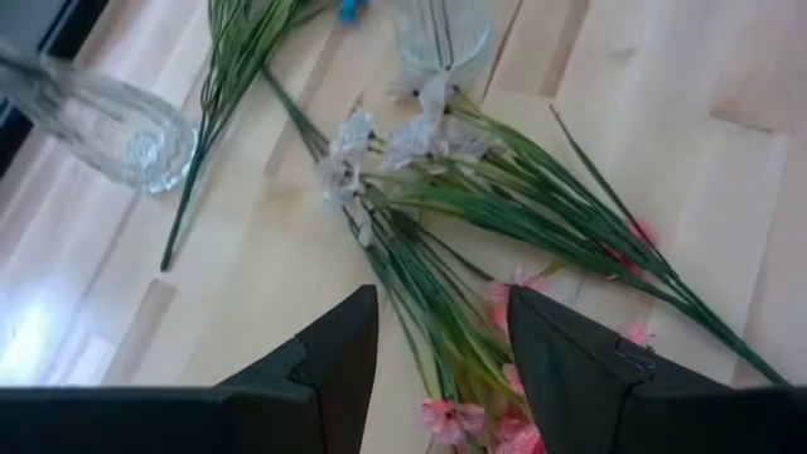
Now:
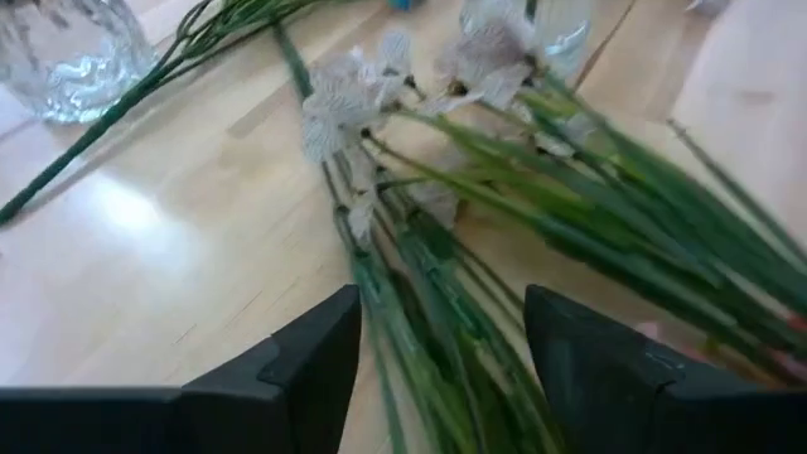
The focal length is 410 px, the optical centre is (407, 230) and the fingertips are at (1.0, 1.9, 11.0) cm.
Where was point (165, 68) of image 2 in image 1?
[205, 137]
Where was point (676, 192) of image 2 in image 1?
[548, 170]
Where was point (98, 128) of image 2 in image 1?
[185, 192]
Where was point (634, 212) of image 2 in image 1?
[520, 196]
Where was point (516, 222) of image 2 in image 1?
[453, 216]
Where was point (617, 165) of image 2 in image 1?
[511, 155]
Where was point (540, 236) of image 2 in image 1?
[467, 222]
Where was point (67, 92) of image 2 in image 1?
[152, 172]
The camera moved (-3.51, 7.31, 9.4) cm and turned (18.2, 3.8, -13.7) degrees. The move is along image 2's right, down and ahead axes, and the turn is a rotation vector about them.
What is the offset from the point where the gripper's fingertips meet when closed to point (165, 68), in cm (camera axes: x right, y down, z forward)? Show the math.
In image 1: (205, 137)
Lens distortion: small
Corrected for the turn = (205, 137) rotated by (-18.2, -3.8, 13.7) degrees = (191, 219)
Shift in y = 219 - 68 = 151 px
Pixels from centre = 219 - 230 = -11 px
Depth = (focal length * move down - pixels from centre * move ahead) / shift = (410 * 7.31 - (-11) * 9.4) / 151 = (2997.1 - (-103.4)) / 151 = 3100.5 / 151 = 20.5 cm
Right of the camera = (x - centre x) * depth / focal length = (165 - 407) * 20.5 / 410 = -12.1 cm
Down from the camera = (y - centre y) * depth / focal length = (68 - 230) * 20.5 / 410 = -8.1 cm
From the fingertips = (right, down, depth) - fingertips = (-12.1, -8.1, 20.5) - (1.0, 1.9, 11.0) = (-13.1, -10.0, 9.5) cm
Is that point where the fingertips would close? no
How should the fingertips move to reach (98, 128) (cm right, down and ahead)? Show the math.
In image 1: (185, 192)
Lens distortion: small
Corrected for the turn = (185, 192) rotated by (-18.2, -3.8, 13.7) degrees = (149, 266)
Shift in y = 266 - 128 = 138 px
Pixels from centre = 266 - 230 = 36 px
Depth = (focal length * move down - pixels from centre * move ahead) / shift = (410 * 7.31 - 36 * 9.4) / 138 = (2997.1 - 338.4) / 138 = 2658.7 / 138 = 19.3 cm
Right of the camera ≈ -14.7 cm
Down from the camera ≈ -4.9 cm
From the fingertips = (right, down, depth) - fingertips = (-14.7, -4.9, 19.3) - (1.0, 1.9, 11.0) = (-15.7, -6.8, 8.3) cm
Is that point where the fingertips would close? no
